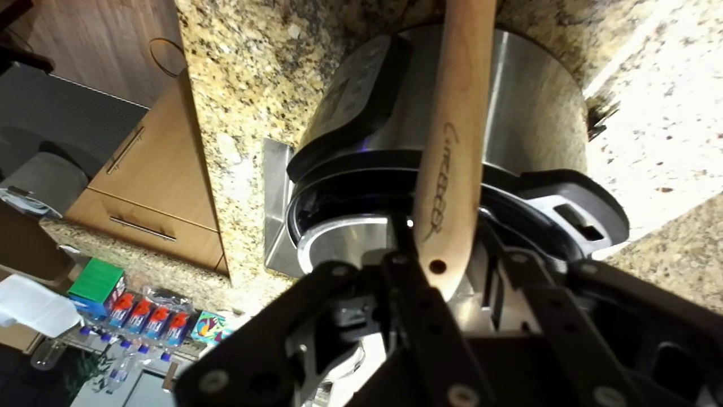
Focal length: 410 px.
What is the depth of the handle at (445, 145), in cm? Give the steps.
True size: about 2.1 cm
Opposite edges: (426, 143), (482, 151)
Size in pixels = sqrt((482 - 426)^2 + (151 - 143)^2) = 57 px
Depth = focal length * true size / size in pixels = 410 * 2.1 / 57 = 15.1 cm
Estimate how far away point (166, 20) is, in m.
1.575
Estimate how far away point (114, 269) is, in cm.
130.0
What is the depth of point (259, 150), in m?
0.600
